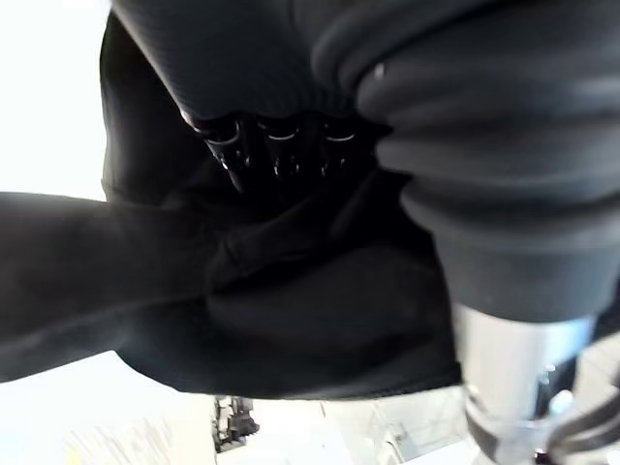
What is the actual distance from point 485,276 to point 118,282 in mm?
139

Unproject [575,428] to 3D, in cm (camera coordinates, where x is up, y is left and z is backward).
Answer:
(-8.7, -12.6, -14.6)

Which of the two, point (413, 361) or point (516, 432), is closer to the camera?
point (516, 432)

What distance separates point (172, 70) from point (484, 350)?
0.338ft

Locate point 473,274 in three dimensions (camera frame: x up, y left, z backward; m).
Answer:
(-0.005, -0.034, -0.066)

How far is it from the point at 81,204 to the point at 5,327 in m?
0.06

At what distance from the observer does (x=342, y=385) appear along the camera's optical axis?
127mm

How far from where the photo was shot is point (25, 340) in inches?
5.00

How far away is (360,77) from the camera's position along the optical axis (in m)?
0.07

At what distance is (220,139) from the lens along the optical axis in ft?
0.35

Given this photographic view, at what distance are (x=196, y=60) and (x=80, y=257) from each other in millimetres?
107

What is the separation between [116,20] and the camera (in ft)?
0.51

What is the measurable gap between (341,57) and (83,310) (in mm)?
140

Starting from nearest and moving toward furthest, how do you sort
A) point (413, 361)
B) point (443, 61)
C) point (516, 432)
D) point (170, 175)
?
point (443, 61) → point (516, 432) → point (413, 361) → point (170, 175)

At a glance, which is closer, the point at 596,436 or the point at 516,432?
the point at 516,432

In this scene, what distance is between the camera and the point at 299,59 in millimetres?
68

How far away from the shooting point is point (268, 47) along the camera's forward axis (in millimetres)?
66

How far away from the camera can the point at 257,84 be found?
7.8 cm

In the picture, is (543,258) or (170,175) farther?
(170,175)

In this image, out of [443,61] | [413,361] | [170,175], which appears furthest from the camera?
[170,175]

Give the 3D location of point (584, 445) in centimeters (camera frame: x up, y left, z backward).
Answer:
(-9.4, -12.8, -14.4)

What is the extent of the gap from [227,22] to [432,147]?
0.05 m

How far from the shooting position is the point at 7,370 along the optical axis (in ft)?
0.43
